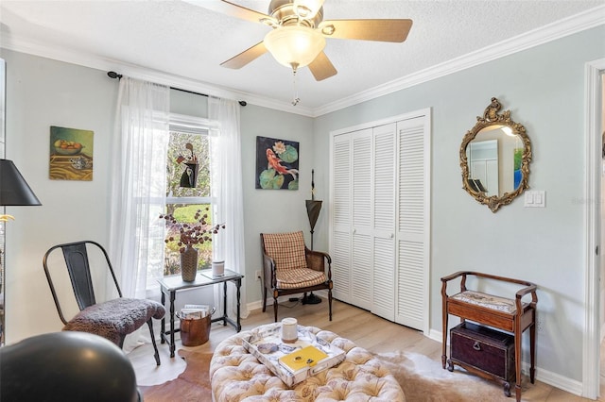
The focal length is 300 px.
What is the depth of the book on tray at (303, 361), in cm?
163.0
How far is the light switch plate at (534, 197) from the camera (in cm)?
220.5
